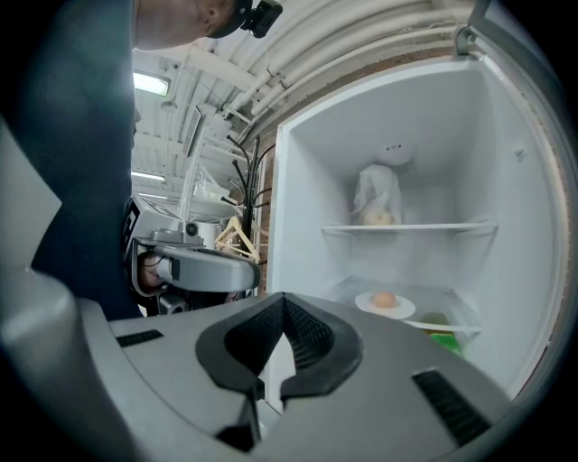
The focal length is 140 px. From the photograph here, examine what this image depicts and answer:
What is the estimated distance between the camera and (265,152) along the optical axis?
2.165ft

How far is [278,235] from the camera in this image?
276 millimetres

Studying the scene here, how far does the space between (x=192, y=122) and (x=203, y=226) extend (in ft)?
5.887

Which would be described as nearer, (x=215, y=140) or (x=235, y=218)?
(x=235, y=218)

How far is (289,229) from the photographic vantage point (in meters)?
0.289

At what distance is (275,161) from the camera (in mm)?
310

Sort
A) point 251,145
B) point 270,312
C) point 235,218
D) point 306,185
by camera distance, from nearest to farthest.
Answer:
point 270,312, point 306,185, point 235,218, point 251,145

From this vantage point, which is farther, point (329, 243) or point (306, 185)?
point (329, 243)

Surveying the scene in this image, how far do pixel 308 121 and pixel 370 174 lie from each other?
0.229 m

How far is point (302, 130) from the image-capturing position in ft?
0.924

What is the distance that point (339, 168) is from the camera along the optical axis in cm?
41.4

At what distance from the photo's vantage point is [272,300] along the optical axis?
9.4 centimetres

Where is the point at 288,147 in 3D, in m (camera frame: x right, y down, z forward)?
(-0.001, -0.191, 0.293)

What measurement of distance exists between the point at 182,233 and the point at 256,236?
1066 millimetres

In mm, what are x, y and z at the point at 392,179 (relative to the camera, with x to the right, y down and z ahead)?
(294, -141, 322)

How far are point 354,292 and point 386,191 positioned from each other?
0.431 metres

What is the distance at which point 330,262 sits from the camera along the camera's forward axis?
42.3 cm
